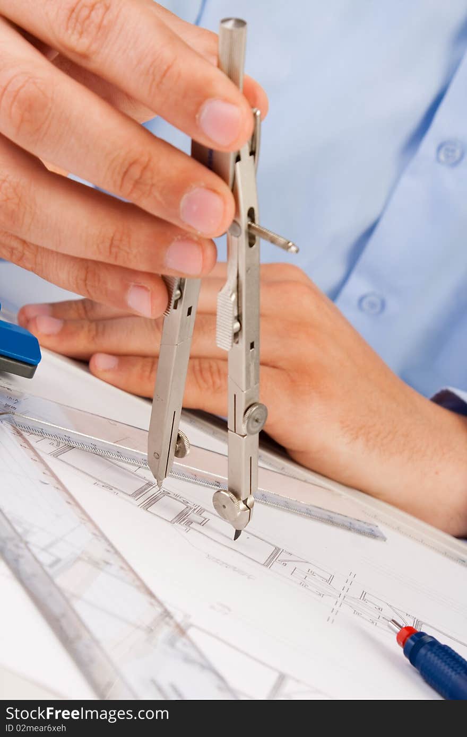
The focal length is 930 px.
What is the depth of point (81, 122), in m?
0.248
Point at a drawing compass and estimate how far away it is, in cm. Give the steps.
Location: (228, 319)
Edge pixels: (236, 537), (243, 22)
Apparent size = √((243 - 236)² + (537 - 22)²) = 515 px
True size ≈ 14.0 cm
Depth = focal length × true size / apparent size = 930 × 14.0 / 515 = 25.3 cm
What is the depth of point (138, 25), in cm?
24.2
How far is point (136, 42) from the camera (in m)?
0.240
